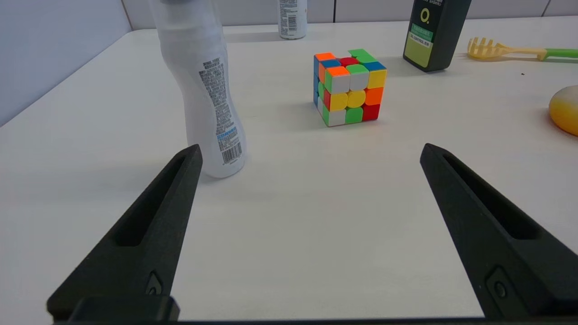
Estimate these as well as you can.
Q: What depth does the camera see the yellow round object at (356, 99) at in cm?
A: 28.6 centimetres
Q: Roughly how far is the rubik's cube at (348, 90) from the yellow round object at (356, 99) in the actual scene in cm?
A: 1.4 centimetres
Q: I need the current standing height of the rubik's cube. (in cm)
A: 5.8 centimetres
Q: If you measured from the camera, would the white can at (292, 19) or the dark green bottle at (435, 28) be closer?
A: The dark green bottle
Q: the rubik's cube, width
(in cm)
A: 7.3 centimetres
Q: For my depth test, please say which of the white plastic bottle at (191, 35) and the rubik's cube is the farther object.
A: The rubik's cube
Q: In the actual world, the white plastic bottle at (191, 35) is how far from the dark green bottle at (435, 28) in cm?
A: 30.9 centimetres
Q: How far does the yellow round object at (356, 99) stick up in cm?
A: 3.6 centimetres
